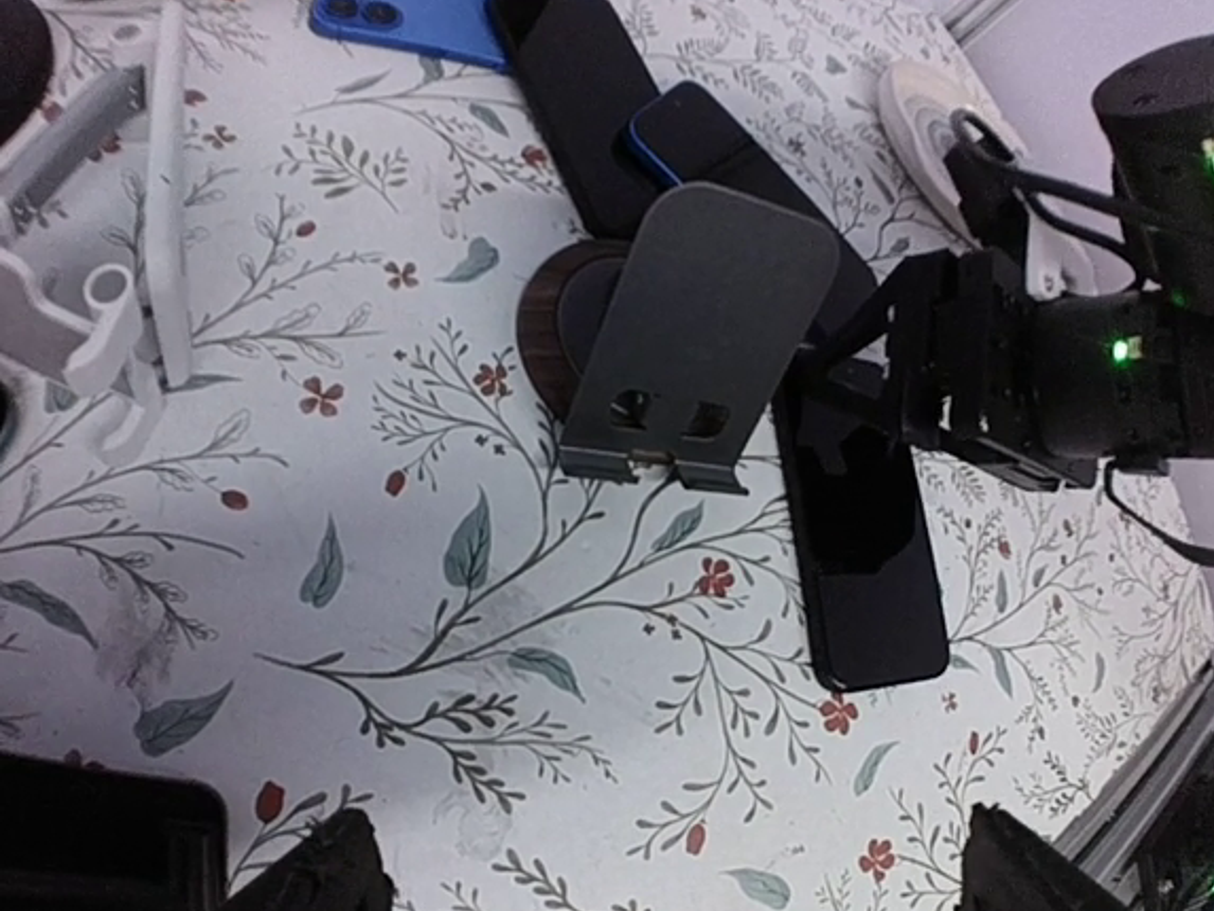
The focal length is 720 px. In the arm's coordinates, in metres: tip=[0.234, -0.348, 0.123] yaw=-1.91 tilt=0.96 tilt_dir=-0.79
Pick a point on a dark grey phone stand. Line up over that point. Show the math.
Dark grey phone stand: pixel (662, 342)
Spot straight below the gripper: (459, 807)
Offset right in the image ≈ 0.038 m
Offset up in the image ≈ 0.136 m
Image right, in the arm's axes = (cos(yaw), sin(yaw)) = (cos(-1.91), sin(-1.91)) = (-0.333, -0.943)
Image up, in the arm's axes = (-sin(yaw), cos(yaw)) = (0.943, -0.333)
Move = offset right × image right + offset up × image up = 0.038 × (-0.333, -0.943) + 0.136 × (0.943, -0.333) = (0.116, -0.081) m
New position = tip + move = (0.234, -0.348) + (0.116, -0.081) = (0.350, -0.429) m
Distance to move = √(0.116² + (-0.081)²) = 0.141 m
Lined up before the move (within 0.02 m)? 0.141 ≥ 0.02, so no
